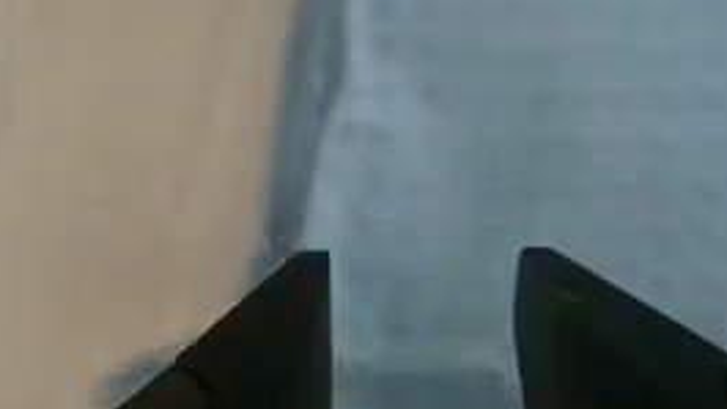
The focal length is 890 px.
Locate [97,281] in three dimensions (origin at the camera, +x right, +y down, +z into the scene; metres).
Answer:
(-0.054, 0.015, 0.180)

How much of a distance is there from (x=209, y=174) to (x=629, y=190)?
8.0cm

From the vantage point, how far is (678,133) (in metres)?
0.141

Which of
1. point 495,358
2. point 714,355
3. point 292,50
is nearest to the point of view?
point 714,355

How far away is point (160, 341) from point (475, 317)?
0.219 feet

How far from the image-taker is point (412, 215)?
149 millimetres

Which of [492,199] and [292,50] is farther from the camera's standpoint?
[292,50]

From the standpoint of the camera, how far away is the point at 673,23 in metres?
0.141

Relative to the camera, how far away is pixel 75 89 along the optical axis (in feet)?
0.601

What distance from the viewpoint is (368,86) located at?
0.494 ft

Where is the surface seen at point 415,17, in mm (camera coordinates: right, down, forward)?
(9, -32, 150)

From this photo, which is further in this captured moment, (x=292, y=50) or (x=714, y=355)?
(x=292, y=50)

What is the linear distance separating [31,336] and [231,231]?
49 mm

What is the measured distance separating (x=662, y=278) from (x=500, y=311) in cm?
2.6

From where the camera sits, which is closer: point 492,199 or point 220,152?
point 492,199

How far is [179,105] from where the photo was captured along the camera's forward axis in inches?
7.00

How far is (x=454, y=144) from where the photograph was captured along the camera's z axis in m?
0.148

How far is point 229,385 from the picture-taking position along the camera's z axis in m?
0.071

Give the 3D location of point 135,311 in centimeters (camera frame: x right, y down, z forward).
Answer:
(-4.6, 2.1, 17.8)

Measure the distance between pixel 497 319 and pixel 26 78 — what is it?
112 millimetres

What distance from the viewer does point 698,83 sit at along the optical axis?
0.141 metres

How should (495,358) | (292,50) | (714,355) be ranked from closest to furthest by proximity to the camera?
(714,355) → (495,358) → (292,50)

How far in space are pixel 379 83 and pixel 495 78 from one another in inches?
0.76
